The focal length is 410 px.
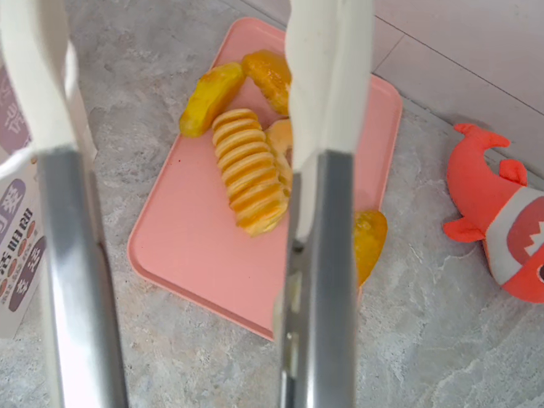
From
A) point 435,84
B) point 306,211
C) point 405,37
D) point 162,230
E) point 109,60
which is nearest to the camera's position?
point 306,211

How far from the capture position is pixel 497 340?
1.862 ft

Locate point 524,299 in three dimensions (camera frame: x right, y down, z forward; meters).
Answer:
(0.293, 0.103, 0.554)

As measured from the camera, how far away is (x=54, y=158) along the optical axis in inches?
2.30

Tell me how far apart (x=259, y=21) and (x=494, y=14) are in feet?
0.95

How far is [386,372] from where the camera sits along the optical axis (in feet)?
1.67

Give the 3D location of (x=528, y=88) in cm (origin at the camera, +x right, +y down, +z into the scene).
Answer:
(32.5, -14.3, 58.7)

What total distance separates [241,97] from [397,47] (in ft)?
0.78

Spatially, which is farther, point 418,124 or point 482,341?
point 418,124

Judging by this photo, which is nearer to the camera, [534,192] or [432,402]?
[432,402]

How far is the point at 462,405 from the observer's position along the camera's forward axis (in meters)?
0.53

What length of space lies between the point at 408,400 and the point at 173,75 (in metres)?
0.46

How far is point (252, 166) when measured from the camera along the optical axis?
47.1 centimetres

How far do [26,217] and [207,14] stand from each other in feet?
1.28

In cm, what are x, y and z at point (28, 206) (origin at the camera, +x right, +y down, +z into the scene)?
(-20.3, 0.2, 31.8)

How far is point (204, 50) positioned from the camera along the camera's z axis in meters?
0.56

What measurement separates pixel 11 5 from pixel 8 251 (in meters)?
0.31

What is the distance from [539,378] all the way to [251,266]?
37.7cm

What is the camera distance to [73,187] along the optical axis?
5.8 centimetres

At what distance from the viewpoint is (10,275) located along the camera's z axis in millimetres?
330

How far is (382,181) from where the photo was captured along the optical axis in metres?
0.58

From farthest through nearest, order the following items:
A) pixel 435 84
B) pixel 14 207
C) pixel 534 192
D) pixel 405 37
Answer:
1. pixel 435 84
2. pixel 405 37
3. pixel 534 192
4. pixel 14 207

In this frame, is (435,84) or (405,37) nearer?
(405,37)
